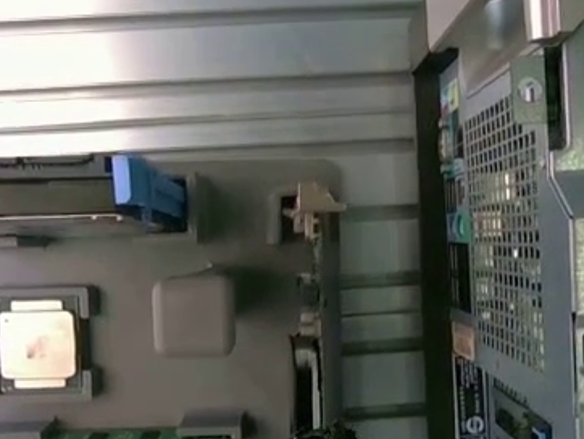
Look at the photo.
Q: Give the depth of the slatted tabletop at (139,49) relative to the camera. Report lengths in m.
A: 0.379
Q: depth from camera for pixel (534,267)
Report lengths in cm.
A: 24.2
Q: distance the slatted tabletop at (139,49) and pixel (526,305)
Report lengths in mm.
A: 261
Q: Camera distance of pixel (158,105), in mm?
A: 378
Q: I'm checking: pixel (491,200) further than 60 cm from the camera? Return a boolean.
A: false
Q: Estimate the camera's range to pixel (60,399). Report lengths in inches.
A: 13.8
